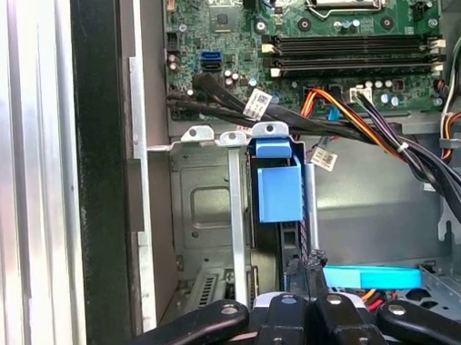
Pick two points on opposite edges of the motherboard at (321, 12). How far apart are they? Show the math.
Real size ≈ 24.6 cm
Edges: (165, 12), (439, 12)
Size in the image = 439 - 165 = 274 px
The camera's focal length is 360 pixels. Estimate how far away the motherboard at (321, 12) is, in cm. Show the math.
Distance = focal length × real size / size in the image = 360 × 24.6 / 274 = 32.3 cm
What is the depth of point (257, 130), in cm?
17.1
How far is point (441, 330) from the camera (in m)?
0.100
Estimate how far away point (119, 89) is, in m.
0.150
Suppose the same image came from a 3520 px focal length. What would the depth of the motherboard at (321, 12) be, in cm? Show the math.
Distance = focal length × real size / size in the image = 3520 × 24.6 / 274 = 316.0 cm
